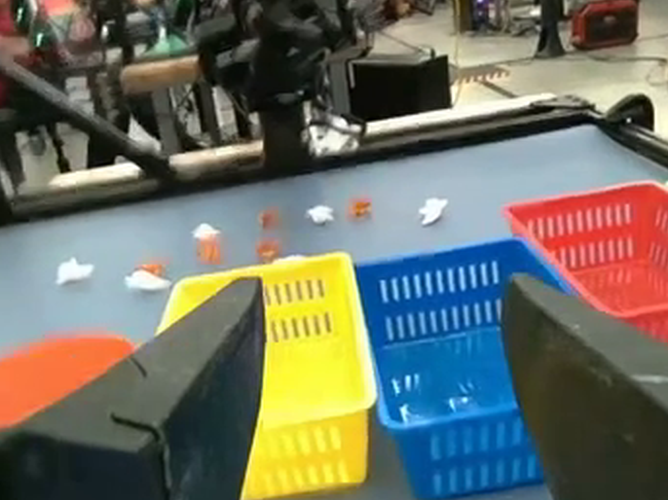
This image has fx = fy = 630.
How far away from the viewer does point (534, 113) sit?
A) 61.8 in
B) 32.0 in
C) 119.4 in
B
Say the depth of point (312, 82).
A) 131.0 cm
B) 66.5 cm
B
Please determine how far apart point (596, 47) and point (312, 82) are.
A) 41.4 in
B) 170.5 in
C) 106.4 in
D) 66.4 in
B
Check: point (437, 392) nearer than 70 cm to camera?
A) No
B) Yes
B
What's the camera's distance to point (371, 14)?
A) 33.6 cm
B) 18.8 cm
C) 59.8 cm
C
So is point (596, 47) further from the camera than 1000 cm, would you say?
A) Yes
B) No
B
